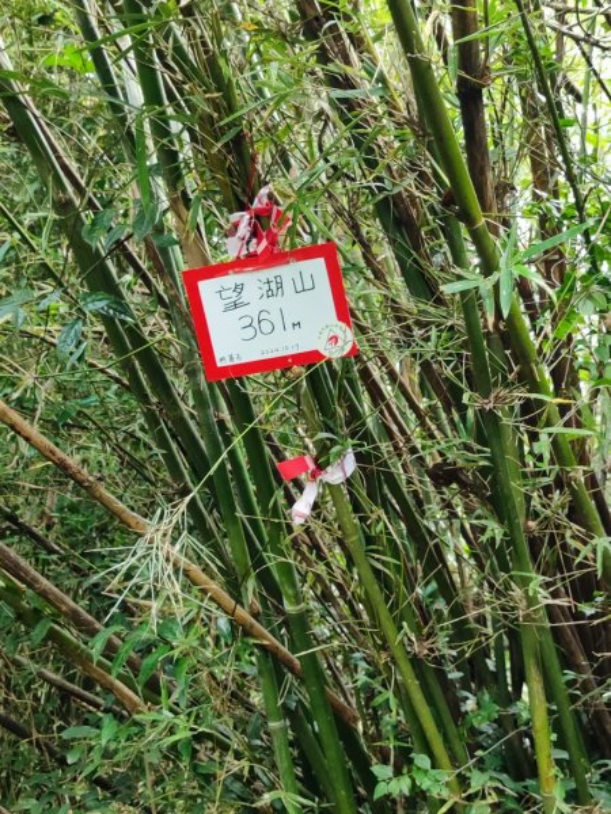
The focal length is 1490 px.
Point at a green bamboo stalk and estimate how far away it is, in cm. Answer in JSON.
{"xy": [228, 505], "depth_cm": 243.9}
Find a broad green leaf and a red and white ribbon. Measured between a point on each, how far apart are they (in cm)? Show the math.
Broad green leaf: at (554, 240), depth ≈ 213.0 cm
Red and white ribbon: at (314, 480), depth ≈ 233.6 cm
Offset across the image ≈ 49.3 cm
Depth offset = 233.6 − 213.0 = 20.6 cm
Straight-line distance = √(offset across the image² + depth offset²) = √(49.3² + 20.6²) = 53.4 cm
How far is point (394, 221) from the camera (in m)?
2.528
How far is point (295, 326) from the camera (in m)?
2.246
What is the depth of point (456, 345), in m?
2.464
